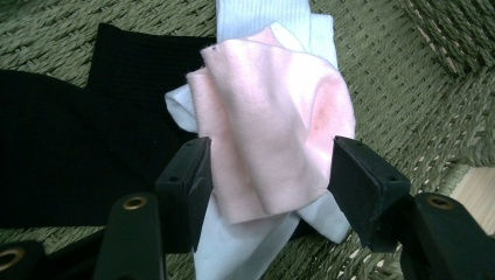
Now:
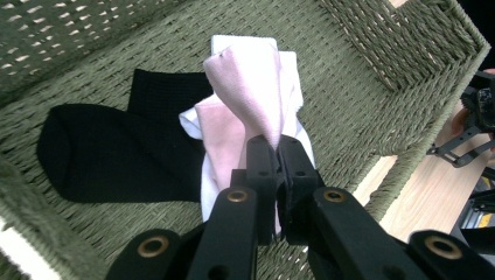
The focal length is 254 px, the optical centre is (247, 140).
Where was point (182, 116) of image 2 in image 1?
[170, 97]
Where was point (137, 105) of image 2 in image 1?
[101, 79]
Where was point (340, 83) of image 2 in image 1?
[387, 63]
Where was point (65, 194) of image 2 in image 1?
out of view
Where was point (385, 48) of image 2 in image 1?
[456, 14]
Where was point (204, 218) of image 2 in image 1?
[197, 259]
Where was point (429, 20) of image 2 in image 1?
out of view
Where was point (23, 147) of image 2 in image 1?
out of view
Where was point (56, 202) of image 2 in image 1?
out of view
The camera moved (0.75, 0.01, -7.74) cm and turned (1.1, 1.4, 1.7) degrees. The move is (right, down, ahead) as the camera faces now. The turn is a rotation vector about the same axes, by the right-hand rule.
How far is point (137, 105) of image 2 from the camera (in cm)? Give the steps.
Same point in image 1: (101, 79)
Lens distortion: small
Corrected for the turn = (101, 79) rotated by (-1.1, -1.4, -1.7) degrees = (92, 88)
Shift in x = 92 - 137 = -45 px
Pixels from centre = 92 - 247 = -155 px
Depth = (focal length · move right - pixels from centre · move ahead) / shift = (254 · 0.75 - (-155) · (-7.74)) / (-45) = (190.5 - 1199.7) / (-45) = -1009.2 / (-45) = 22.4 cm
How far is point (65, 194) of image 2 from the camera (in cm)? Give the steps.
Same point in image 1: out of view, so can't triangulate
Depth by eye ≈ 19.3 cm
